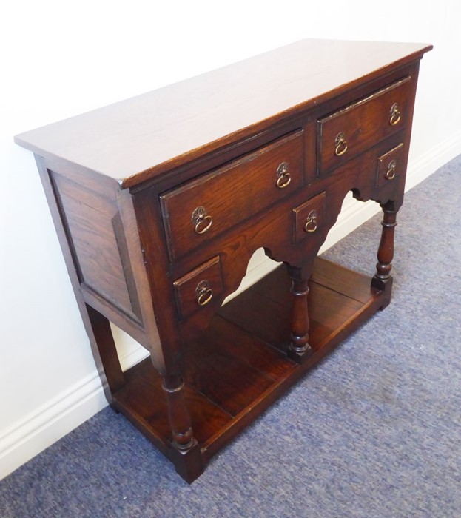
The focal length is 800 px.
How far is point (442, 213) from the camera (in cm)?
330.4
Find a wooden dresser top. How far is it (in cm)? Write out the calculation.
Position in the image: (213, 107)
Edge pixels: (18, 143), (429, 45)
Size in pixels = √((429 - 18)² + (143 - 45)²) = 423 px
True size ≈ 102.8 cm
Distance from the camera = focal length · true size / size in pixels = 800 · 102.8 / 423 = 194.4 cm
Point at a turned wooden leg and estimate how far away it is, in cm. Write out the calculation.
Position in the image: (385, 252)
Edge pixels: (382, 308), (389, 201)
Size in pixels = √((389 - 382)² + (308 - 201)²) = 107 px
True size ≈ 35.0 cm
Distance from the camera = focal length · true size / size in pixels = 800 · 35.0 / 107 = 261.7 cm
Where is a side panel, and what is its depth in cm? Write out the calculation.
Position in the image: (97, 245)
Edge pixels: (55, 172), (137, 323)
Size in pixels = √((137 - 55)² + (323 - 172)²) = 172 px
True size ≈ 41.2 cm
Distance from the camera = focal length · true size / size in pixels = 800 · 41.2 / 172 = 191.6 cm
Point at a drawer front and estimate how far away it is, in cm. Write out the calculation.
Position in the image: (231, 194)
Edge pixels: (166, 234), (301, 151)
Size in pixels = √((301 - 166)² + (234 - 151)²) = 158 px
True size ≈ 36.7 cm
Distance from the camera = focal length · true size / size in pixels = 800 · 36.7 / 158 = 185.8 cm
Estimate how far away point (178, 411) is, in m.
2.018
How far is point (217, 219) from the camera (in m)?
1.847
